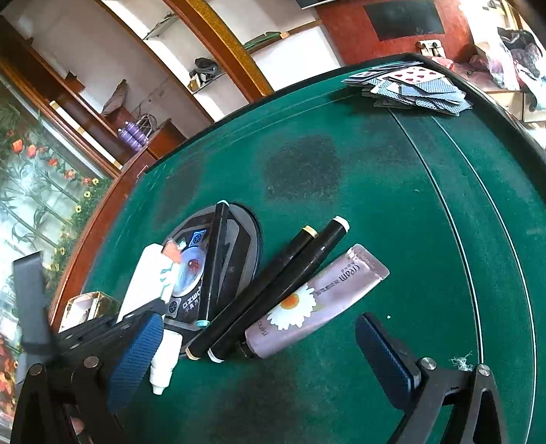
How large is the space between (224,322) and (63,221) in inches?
52.40

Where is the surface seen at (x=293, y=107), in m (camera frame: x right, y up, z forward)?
(0.040, 0.207, 0.381)

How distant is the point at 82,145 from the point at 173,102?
0.728 metres

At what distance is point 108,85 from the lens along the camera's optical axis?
123.3cm

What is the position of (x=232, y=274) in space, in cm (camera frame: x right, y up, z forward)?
(-3.7, -4.9, 21.1)

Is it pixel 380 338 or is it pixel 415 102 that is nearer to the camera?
pixel 380 338

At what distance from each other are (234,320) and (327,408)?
3.69 inches

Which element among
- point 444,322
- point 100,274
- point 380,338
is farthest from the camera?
point 100,274

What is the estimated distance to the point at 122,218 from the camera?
530mm

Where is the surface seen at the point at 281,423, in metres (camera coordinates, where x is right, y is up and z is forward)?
(0.008, -0.129, 0.108)

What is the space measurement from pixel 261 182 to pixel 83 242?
1.164m

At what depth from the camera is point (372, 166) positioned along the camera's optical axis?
0.208 metres

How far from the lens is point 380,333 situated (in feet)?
0.268

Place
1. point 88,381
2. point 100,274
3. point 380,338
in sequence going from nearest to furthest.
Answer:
point 88,381 < point 380,338 < point 100,274

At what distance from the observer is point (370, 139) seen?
23.3 cm

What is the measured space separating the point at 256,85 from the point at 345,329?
1456mm

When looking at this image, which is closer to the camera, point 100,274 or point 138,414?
point 138,414

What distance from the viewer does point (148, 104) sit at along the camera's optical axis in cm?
142.4

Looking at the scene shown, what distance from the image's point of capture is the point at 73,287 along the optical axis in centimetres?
78.6

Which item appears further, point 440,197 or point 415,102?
point 415,102

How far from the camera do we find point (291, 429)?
102mm

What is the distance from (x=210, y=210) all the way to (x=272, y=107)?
0.267 meters

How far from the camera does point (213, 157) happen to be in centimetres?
41.6
